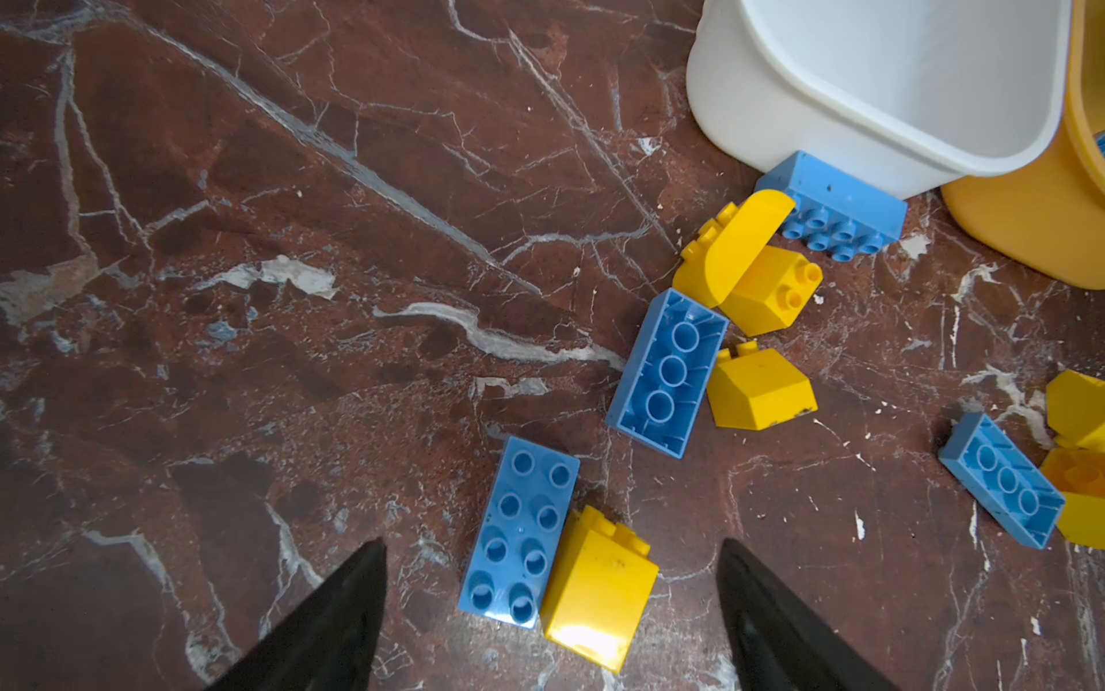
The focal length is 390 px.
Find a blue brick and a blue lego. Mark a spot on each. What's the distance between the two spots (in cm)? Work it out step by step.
Blue brick: pixel (535, 481), depth ≈ 15.9 cm
Blue lego: pixel (662, 387), depth ≈ 17.7 cm
Gap in the image plane ≈ 6.6 cm
Depth gap = 17.7 − 15.9 = 1.8 cm
Straight-line distance = √(gap in the image plane² + depth gap²) = √(6.6² + 1.8²) = 6.8 cm
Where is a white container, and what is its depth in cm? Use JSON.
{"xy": [915, 92], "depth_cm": 23.5}
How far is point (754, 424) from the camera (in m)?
0.168
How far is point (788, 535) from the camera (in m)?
0.194
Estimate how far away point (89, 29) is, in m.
0.171
